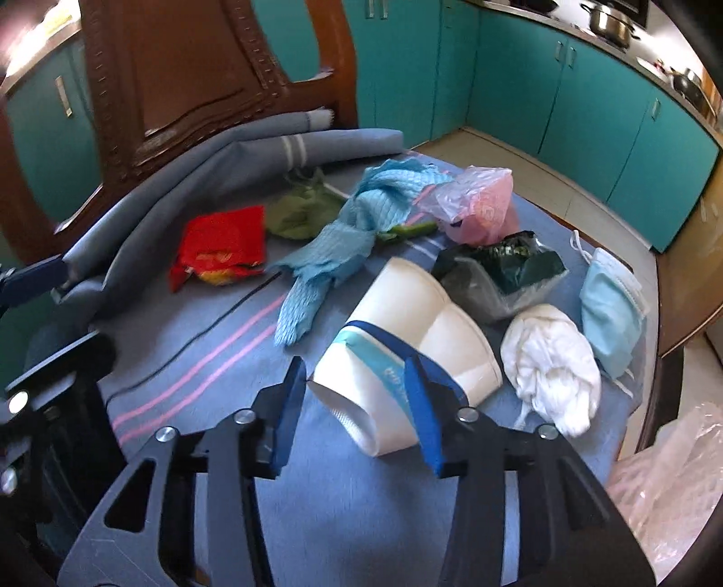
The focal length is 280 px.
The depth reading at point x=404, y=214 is 0.148 meters.
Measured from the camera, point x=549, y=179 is 1.035 meters away.
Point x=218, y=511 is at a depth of 0.040 meters.
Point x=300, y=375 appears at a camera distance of 0.108 meters.
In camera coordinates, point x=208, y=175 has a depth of 0.203 meters.
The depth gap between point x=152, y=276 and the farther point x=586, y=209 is 0.719 meters.
